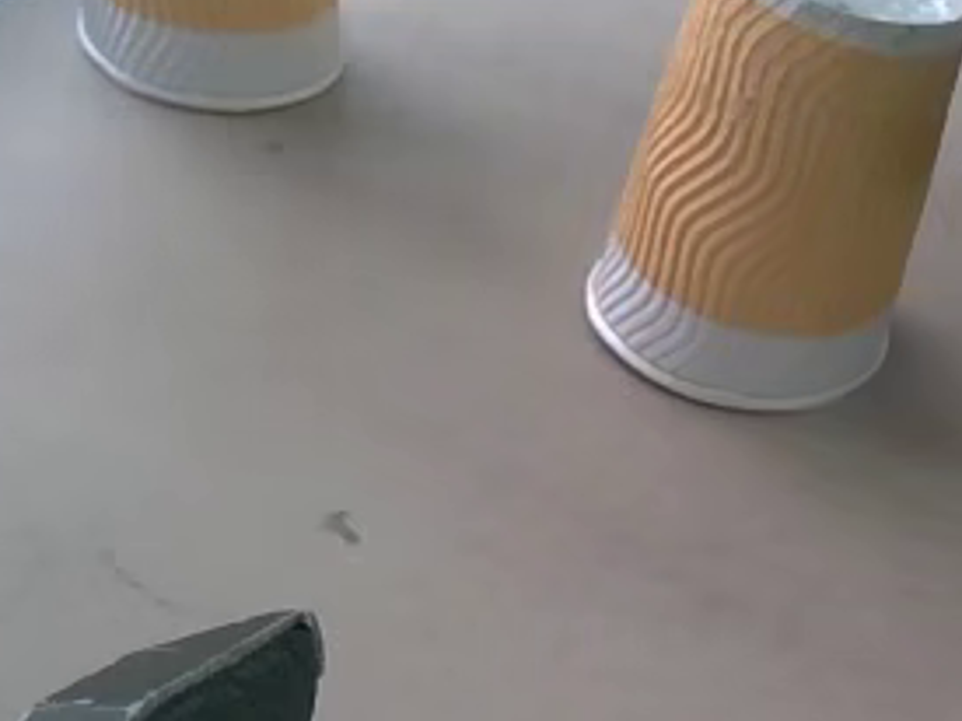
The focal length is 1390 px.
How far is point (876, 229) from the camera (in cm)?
28.0
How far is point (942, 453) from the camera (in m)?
0.301
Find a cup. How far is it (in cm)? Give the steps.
Pixel: (781, 180)
Opposite edges: (652, 113), (919, 209)
Size in pixels = √((919 - 652)² + (209 - 113)²) = 284 px
Actual size ≈ 5.7 cm
Depth = focal length × actual size / size in pixels = 1390 × 5.7 / 284 = 27.9 cm
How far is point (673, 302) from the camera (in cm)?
28.6
